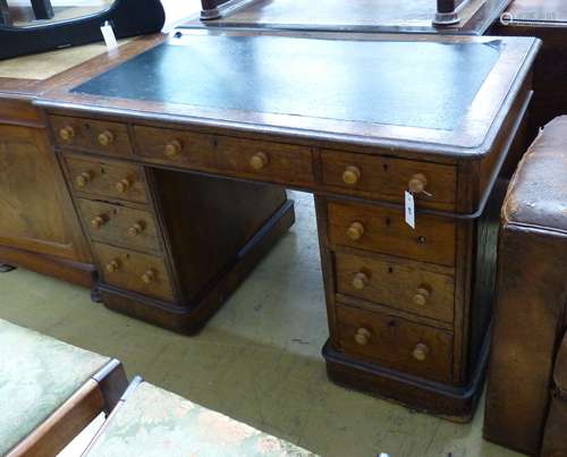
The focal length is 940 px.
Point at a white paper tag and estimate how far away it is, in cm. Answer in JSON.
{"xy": [409, 210], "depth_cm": 206.6}
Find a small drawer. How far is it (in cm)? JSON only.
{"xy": [227, 155], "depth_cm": 225.6}
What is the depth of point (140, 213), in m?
2.581
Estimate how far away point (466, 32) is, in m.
2.493
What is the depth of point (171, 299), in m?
2.736
